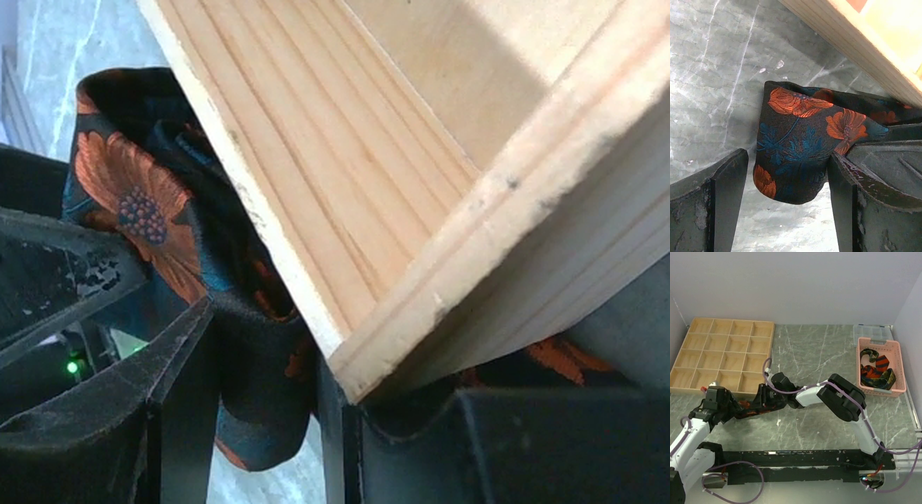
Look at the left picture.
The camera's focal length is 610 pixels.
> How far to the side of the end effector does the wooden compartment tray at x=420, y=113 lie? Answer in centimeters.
Best guess: 3.0 cm right.
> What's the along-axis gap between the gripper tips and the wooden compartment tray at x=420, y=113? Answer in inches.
Looks like 0.4 in.
